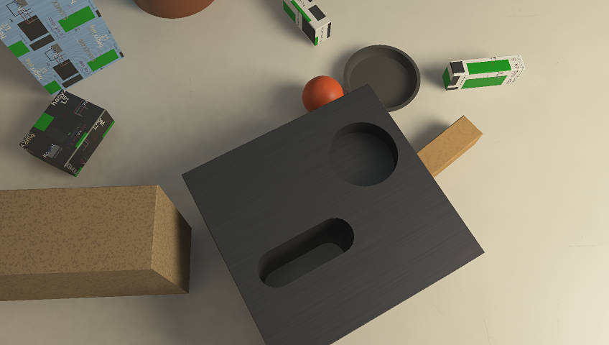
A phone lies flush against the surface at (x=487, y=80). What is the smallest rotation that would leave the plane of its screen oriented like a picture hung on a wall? Roughly 0 degrees.
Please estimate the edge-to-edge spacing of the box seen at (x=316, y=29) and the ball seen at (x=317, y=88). Roughly 49 millimeters.
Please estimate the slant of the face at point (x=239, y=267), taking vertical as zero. Roughly 90 degrees.
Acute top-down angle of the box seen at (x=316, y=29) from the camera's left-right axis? Roughly 55 degrees.
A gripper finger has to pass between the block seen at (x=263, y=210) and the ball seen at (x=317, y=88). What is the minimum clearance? Roughly 15 millimeters.
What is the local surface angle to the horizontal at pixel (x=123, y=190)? Roughly 0 degrees.
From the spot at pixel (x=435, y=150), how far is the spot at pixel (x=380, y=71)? Roughly 102 millimeters.
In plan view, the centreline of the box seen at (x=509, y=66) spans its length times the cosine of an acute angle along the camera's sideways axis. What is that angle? Roughly 7 degrees.
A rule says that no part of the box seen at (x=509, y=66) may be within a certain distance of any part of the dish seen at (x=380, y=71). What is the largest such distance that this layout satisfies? Roughly 25 millimeters.
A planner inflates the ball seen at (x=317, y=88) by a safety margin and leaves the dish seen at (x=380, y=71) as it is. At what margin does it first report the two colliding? Roughly 8 millimeters.
